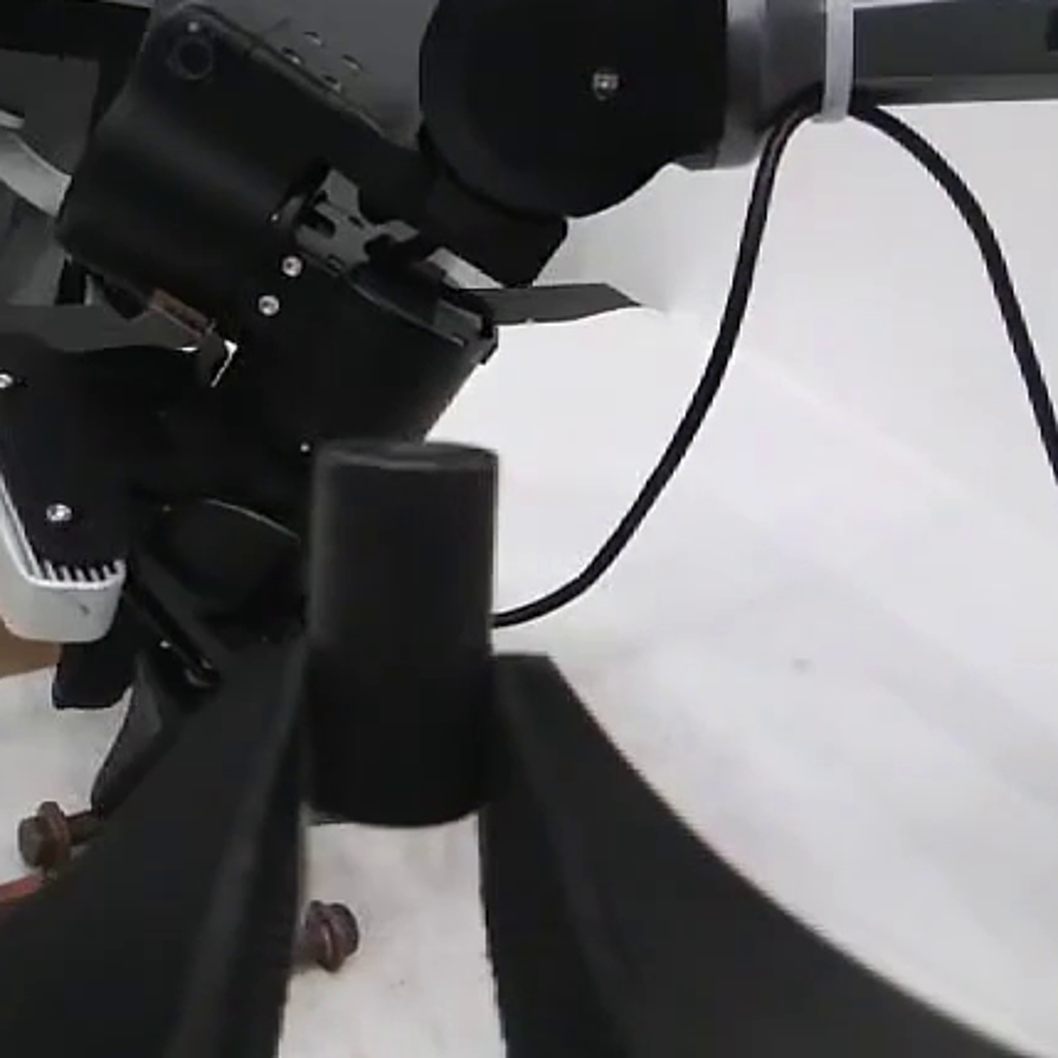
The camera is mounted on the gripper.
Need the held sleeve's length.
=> My estimate is 3.5 cm.
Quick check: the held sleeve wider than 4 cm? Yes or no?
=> No
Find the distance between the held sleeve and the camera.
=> About 11.2 cm.
